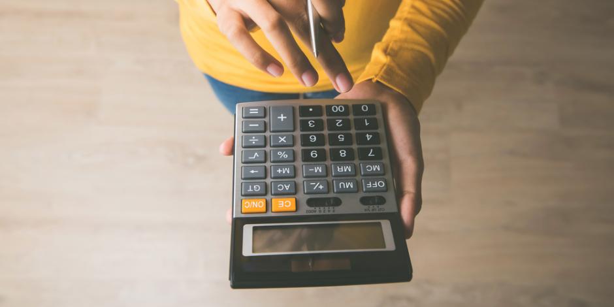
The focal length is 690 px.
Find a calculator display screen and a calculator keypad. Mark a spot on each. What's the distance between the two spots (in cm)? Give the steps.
Calculator display screen: at (317, 238), depth ≈ 54.1 cm
Calculator keypad: at (311, 159), depth ≈ 57.9 cm
Offset in the image plane ≈ 6.2 cm
Depth offset = 57.9 - 54.1 = 3.8 cm
Straight-line distance = √(offset in the image plane² + depth offset²) = √(6.2² + 3.8²) = 7.3 cm
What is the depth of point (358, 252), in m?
0.535
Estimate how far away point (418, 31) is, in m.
0.595
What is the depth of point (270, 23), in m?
0.507
